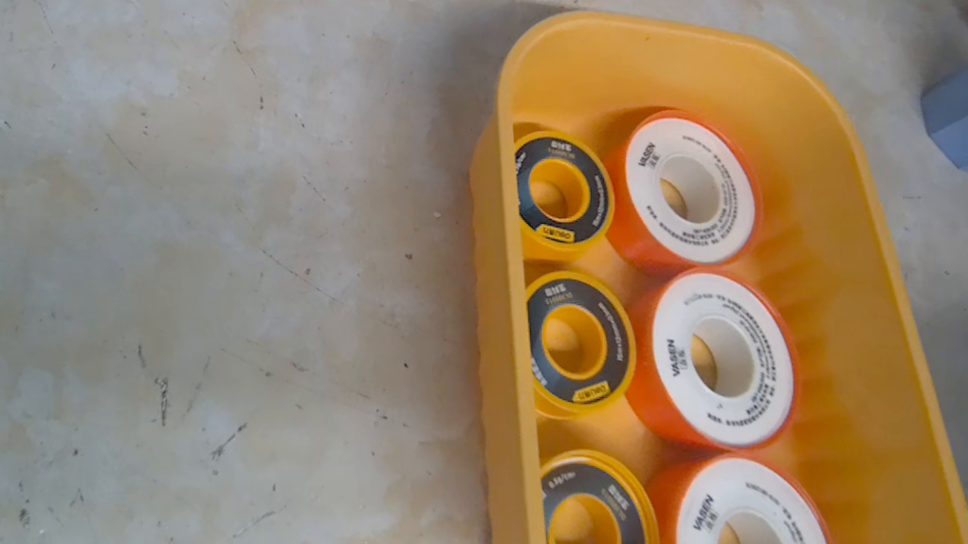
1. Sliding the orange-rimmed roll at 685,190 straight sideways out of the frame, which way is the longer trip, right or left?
left
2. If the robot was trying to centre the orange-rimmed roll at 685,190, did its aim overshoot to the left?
yes
